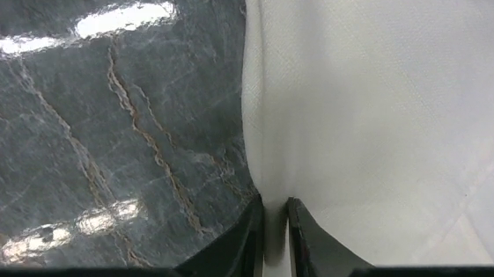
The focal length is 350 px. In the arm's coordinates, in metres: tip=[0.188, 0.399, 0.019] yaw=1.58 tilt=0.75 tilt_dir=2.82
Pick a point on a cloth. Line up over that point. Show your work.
Cloth: pixel (403, 86)
Spot straight below the gripper: (272, 202)
Offset right in the picture ≈ 0.061 m
Offset up in the picture ≈ 0.051 m
Picture right, in the arm's axes = (cos(yaw), sin(yaw)) = (cos(1.58), sin(1.58)) = (-0.009, 1.000)
Picture up, in the arm's axes = (-sin(yaw), cos(yaw)) = (-1.000, -0.009)
Move = offset right × picture right + offset up × picture up = 0.061 × (-0.009, 1.000) + 0.051 × (-1.000, -0.009) = (-0.052, 0.061) m
Target = tip + move = (0.188, 0.399) + (-0.052, 0.061) = (0.136, 0.460) m
Length of the move = √((-0.052)² + 0.061²) = 0.080 m
Lined up before moving (within 0.02 m)? 0.080 ≥ 0.02, so no
